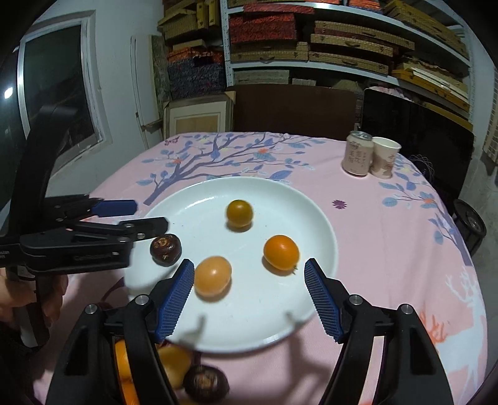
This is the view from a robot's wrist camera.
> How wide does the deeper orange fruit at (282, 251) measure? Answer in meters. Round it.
It's about 0.04 m across.
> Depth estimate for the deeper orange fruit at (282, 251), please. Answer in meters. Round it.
0.19 m from the camera.
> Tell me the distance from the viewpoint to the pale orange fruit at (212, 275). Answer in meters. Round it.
Depth: 0.18 m.
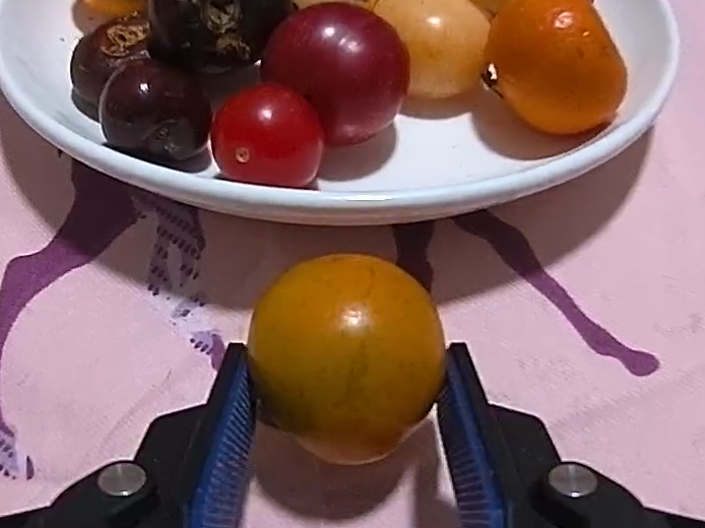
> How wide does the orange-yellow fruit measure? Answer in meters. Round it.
It's about 0.03 m across.
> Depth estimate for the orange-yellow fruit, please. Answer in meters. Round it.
0.10 m from the camera.
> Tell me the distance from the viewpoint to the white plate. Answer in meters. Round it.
Depth: 0.16 m.
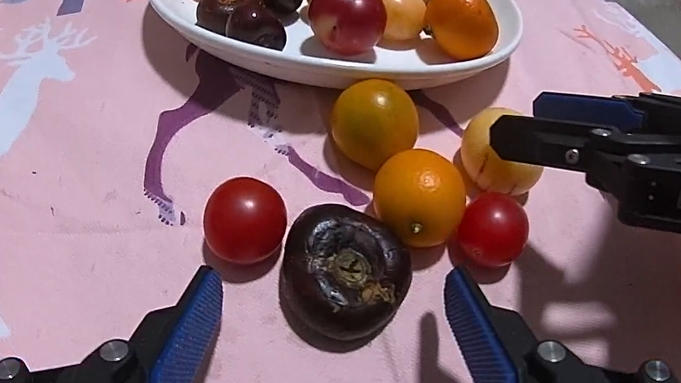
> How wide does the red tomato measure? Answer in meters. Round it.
It's about 0.03 m across.
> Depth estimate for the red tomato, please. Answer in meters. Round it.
0.12 m from the camera.
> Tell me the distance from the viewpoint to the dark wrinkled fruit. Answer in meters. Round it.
Depth: 0.12 m.
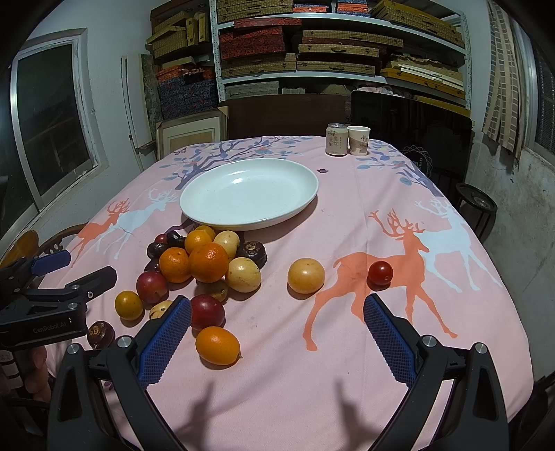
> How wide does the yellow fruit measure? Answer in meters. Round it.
It's about 0.04 m across.
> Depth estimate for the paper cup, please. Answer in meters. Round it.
0.54 m from the camera.
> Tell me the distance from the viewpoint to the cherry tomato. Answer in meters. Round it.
Depth: 0.22 m.
